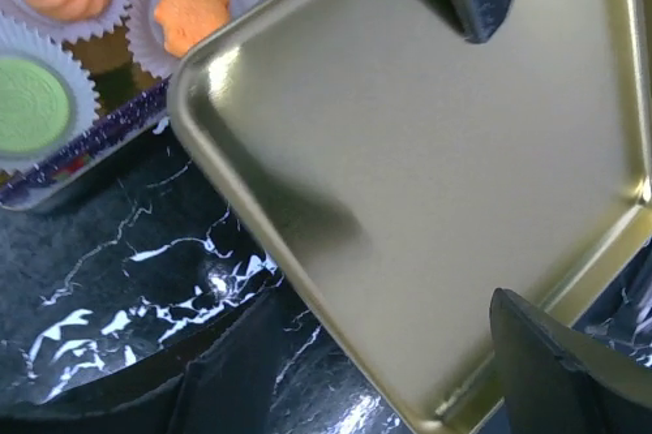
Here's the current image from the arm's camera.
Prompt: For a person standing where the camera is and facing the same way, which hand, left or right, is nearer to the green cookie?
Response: left

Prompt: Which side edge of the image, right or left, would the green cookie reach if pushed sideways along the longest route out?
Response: right

